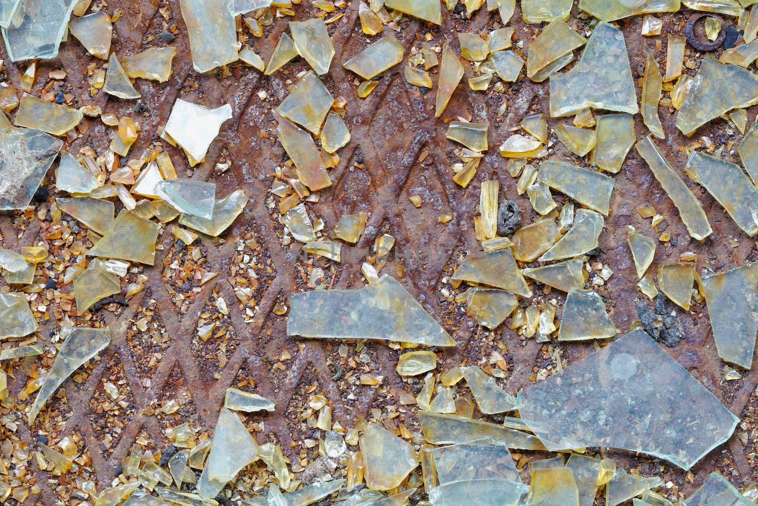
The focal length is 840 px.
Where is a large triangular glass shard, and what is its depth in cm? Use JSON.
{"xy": [628, 405], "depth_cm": 38.9}
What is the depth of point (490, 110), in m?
0.398
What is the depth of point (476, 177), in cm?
39.7
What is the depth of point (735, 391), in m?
0.392
